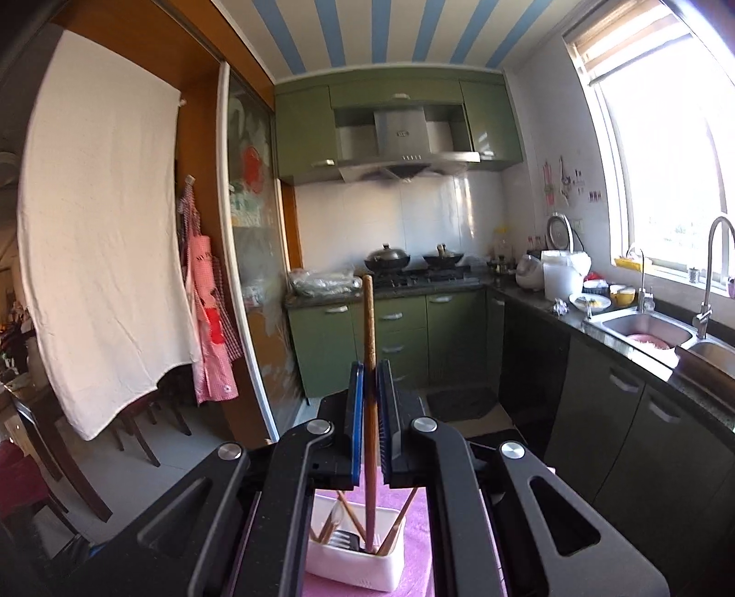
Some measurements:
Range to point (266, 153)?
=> Looks like 1.605 m.
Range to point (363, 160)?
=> Looks like 1.637 m.
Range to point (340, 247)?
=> Looks like 2.192 m.
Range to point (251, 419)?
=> Looks like 1.324 m.
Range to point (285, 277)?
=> Looks like 1.913 m.
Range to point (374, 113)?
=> Looks like 1.691 m.
